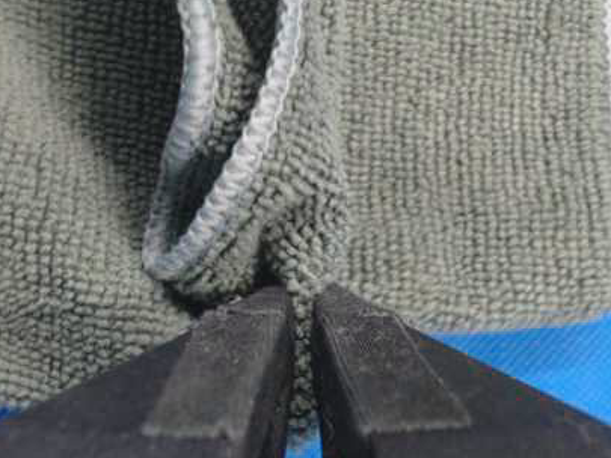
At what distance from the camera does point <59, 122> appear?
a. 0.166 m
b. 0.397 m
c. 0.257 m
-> a
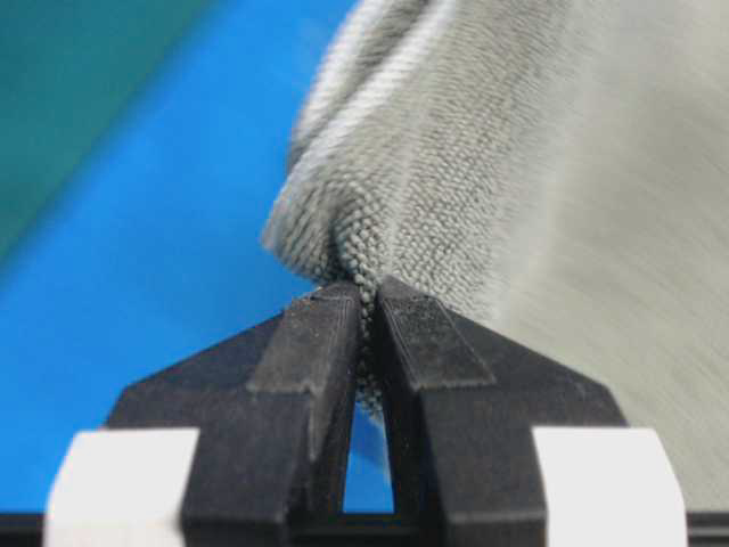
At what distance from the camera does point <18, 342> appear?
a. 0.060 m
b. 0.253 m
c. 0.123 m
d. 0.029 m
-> b
